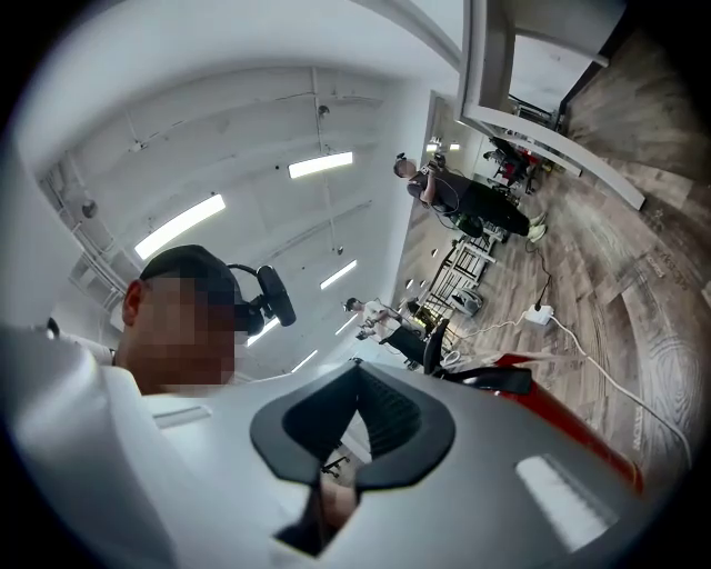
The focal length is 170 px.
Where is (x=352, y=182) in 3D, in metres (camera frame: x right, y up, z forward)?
(-0.176, 2.329, 3.654)

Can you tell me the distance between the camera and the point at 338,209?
3.86m

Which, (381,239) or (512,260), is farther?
(381,239)

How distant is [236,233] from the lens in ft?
8.04

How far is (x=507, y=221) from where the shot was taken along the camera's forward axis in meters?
1.32

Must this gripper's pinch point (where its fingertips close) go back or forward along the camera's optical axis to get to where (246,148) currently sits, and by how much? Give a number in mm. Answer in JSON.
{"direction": "forward", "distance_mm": 1691}

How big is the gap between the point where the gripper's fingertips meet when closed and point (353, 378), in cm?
1.6

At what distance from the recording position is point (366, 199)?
4345mm

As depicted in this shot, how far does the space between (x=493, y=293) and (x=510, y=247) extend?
3.595 feet

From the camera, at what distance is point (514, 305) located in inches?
39.64

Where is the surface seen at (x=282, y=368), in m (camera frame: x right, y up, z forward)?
(-2.733, -3.101, 5.221)

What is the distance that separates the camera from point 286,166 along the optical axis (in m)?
2.41

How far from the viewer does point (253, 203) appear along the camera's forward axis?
2.41m

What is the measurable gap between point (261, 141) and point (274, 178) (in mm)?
645

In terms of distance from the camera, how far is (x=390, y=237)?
483.3 centimetres

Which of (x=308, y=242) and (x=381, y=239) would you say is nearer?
(x=308, y=242)

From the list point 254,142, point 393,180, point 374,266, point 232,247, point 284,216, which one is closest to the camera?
point 254,142

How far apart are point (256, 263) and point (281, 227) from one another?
0.90 m

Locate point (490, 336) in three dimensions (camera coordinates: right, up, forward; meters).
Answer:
(1.059, -0.452, 1.125)

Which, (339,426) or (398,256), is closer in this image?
(339,426)

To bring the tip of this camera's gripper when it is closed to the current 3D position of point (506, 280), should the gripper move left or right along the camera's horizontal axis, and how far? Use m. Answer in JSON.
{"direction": "right", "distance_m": 1.682}

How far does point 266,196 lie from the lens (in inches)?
98.08

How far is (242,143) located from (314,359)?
6700 millimetres

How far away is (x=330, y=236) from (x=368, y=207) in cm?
144.0

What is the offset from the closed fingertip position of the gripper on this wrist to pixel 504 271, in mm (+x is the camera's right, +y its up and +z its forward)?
(1897, 170, 1683)

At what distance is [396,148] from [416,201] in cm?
132.5

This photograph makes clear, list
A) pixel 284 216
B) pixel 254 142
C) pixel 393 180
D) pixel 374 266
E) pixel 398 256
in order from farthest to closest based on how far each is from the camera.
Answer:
pixel 374 266 → pixel 398 256 → pixel 393 180 → pixel 284 216 → pixel 254 142
